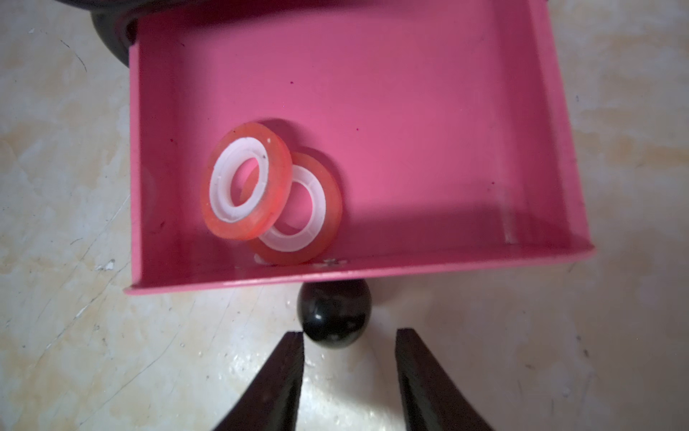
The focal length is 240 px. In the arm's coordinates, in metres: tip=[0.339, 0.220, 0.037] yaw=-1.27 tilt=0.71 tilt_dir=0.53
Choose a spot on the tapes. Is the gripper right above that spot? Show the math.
Tapes: at (277, 197)
Spot straight below the gripper: (347, 350)
Gap right in the image ≈ -0.032 m
Gap up in the image ≈ 0.059 m
Image right, in the arm's axes = (cos(yaw), sin(yaw)) = (cos(-1.27), sin(-1.27)) = (0.296, -0.955)
Image up, in the arm's axes = (-sin(yaw), cos(yaw)) = (0.955, 0.296)
Move = gap right × image right + gap up × image up = -0.032 × (0.296, -0.955) + 0.059 × (0.955, 0.296) = (0.047, 0.048) m
Goal = tip + move = (0.339, 0.220) + (0.047, 0.048) = (0.386, 0.268) m
Length of the move = √(0.047² + 0.048²) = 0.067 m
Lined up (within 0.02 m)? 0.067 ≥ 0.02, so no
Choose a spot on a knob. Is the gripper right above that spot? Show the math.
Knob: at (334, 316)
Spot straight below the gripper: (347, 350)
Gap right in the image ≈ -0.003 m
Gap up in the image ≈ 0.014 m
Image right, in the arm's axes = (cos(yaw), sin(yaw)) = (cos(-1.27), sin(-1.27)) = (0.296, -0.955)
Image up, in the arm's axes = (-sin(yaw), cos(yaw)) = (0.955, 0.296)
Move = gap right × image right + gap up × image up = -0.003 × (0.296, -0.955) + 0.014 × (0.955, 0.296) = (0.012, 0.007) m
Goal = tip + move = (0.339, 0.220) + (0.012, 0.007) = (0.351, 0.227) m
Length of the move = √(0.012² + 0.007²) = 0.014 m
Lined up (within 0.02 m)? 0.014 < 0.02, so yes
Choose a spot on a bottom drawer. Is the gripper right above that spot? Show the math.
Bottom drawer: at (409, 112)
Spot straight below the gripper: (347, 350)
Gap right in the image ≈ 0.029 m
Gap up in the image ≈ 0.098 m
Image right, in the arm's axes = (cos(yaw), sin(yaw)) = (cos(-1.27), sin(-1.27)) = (0.296, -0.955)
Image up, in the arm's axes = (-sin(yaw), cos(yaw)) = (0.955, 0.296)
Move = gap right × image right + gap up × image up = 0.029 × (0.296, -0.955) + 0.098 × (0.955, 0.296) = (0.102, 0.001) m
Goal = tip + move = (0.339, 0.220) + (0.102, 0.001) = (0.441, 0.221) m
Length of the move = √(0.102² + 0.001²) = 0.102 m
Lined up (within 0.02 m)? 0.102 ≥ 0.02, so no
